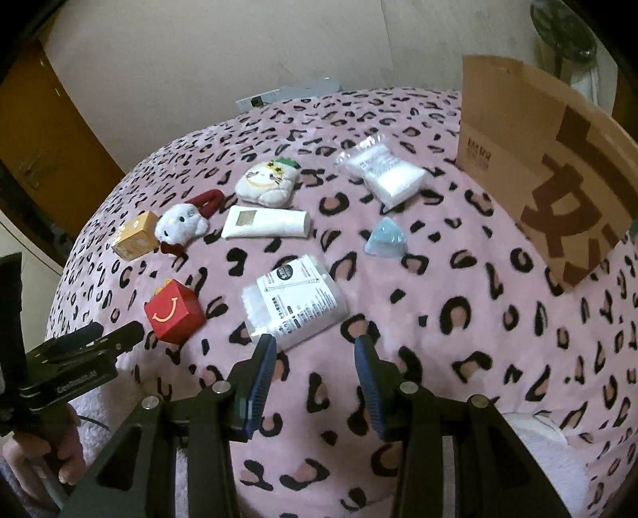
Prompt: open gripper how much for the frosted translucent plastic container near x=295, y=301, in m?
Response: roughly 0.078 m

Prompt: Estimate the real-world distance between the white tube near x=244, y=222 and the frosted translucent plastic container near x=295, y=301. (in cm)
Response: roughly 13.3 cm

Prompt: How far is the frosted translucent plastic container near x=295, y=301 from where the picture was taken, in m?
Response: roughly 0.188 m

